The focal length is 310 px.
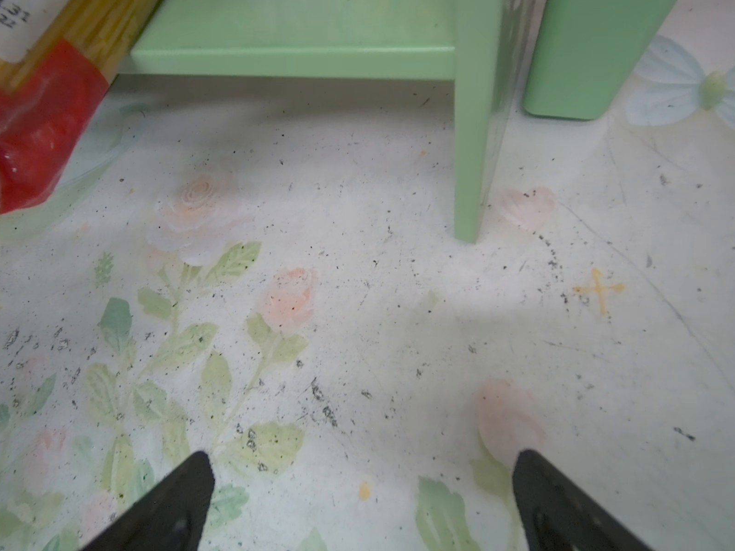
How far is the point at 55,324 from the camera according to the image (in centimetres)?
28.0

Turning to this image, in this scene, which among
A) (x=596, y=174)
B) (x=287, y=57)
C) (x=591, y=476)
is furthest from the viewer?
(x=596, y=174)

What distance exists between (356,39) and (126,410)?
274 millimetres

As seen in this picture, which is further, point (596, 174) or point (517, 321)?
point (596, 174)

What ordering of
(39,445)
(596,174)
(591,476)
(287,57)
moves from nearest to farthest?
1. (287,57)
2. (591,476)
3. (596,174)
4. (39,445)

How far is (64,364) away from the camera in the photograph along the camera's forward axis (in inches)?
10.18

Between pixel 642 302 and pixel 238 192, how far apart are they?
30.5cm

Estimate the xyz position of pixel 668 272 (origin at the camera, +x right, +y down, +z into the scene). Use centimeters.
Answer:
(17.1, -0.2, 17.9)

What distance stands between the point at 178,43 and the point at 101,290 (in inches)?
9.23

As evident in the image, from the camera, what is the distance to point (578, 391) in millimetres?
167

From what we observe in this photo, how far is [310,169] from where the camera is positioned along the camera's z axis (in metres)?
0.274

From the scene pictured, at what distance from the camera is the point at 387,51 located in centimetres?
11.2

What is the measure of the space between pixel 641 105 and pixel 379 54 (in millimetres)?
216

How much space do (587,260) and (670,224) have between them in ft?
0.163

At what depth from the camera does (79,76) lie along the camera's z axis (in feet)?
0.461

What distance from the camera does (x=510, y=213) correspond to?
215 mm

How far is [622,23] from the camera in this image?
0.548 ft

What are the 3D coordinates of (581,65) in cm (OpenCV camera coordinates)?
(12.5, -11.5, 19.0)

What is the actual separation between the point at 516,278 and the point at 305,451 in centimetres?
16.6

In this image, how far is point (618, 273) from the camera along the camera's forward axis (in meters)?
0.185

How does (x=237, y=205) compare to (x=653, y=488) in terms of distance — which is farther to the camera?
(x=237, y=205)

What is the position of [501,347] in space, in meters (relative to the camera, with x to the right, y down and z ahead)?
(0.080, 0.041, 0.184)

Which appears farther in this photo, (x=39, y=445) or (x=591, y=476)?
(x=39, y=445)
